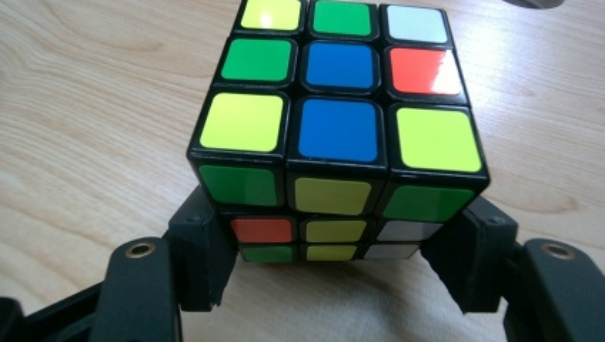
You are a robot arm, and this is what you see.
Do you think the cube at (336, 128) or pixel (417, 307) is closer to the camera? -> The cube at (336, 128) is closer to the camera.
Compared with pixel (495, 292), is pixel (197, 110) closer to the camera? Reply YES or NO. -> NO
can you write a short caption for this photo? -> a colorful puzzle cube sits between two black gripper fingers.
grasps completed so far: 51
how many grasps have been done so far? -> 51 grasps
Is the camera more than 10 centimeters away from pixel (485, 262)? Reply YES or NO. -> NO
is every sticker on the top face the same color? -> no, they're mixed
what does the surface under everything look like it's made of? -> wood or wood-look laminate
